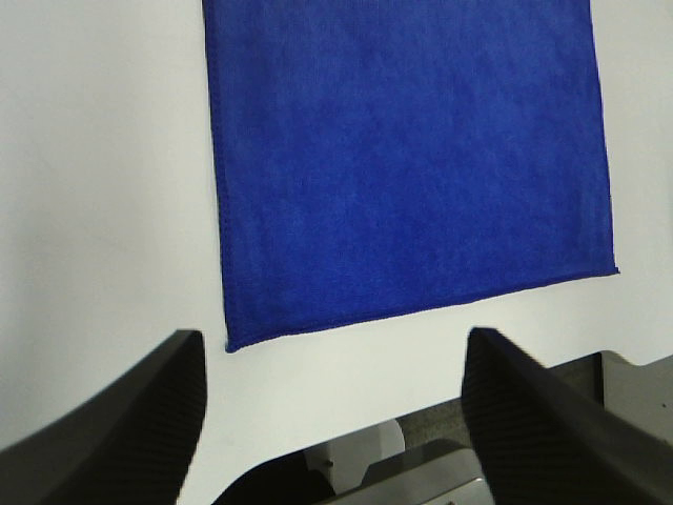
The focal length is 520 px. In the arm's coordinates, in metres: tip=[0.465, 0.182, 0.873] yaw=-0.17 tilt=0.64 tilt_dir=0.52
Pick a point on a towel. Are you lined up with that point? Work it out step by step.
Towel: pixel (411, 159)
Going straight down, the gripper lands at: (179, 302)
Error right in the image ~ 0.141 m
Error up in the image ~ 0.081 m
Image right, in the arm's axes = (cos(yaw), sin(yaw)) = (cos(-0.17), sin(-0.17)) = (0.986, -0.169)
Image up, in the arm's axes = (-sin(yaw), cos(yaw)) = (0.169, 0.986)
Move = error right * image right + error up * image up = 0.141 * (0.986, -0.169) + 0.081 * (0.169, 0.986) = (0.153, 0.056) m
Target = tip + move = (0.465, 0.182) + (0.153, 0.056) = (0.618, 0.238) m
Length of the move = sqrt(0.153**2 + 0.056**2) = 0.163 m
Lined up (within 0.02 m)? 0.163 >= 0.02, so no
